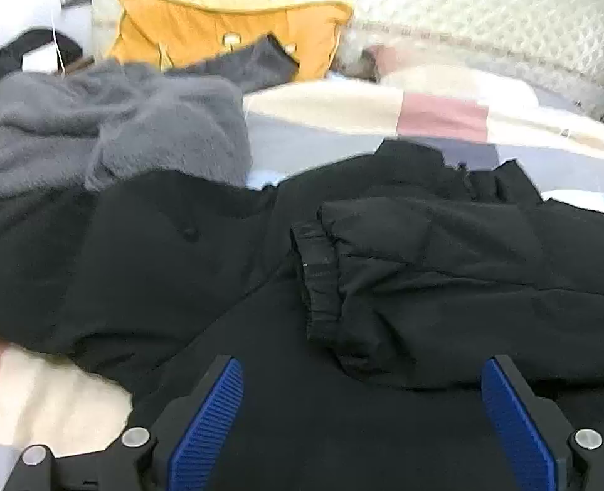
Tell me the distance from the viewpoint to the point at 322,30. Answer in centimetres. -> 80.5 centimetres.
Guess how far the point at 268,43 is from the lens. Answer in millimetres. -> 739 millimetres.
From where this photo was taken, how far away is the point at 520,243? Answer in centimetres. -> 25.0 centimetres.
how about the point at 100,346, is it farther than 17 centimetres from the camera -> Yes.
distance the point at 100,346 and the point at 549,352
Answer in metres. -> 0.305 metres.
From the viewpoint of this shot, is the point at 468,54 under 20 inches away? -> No.
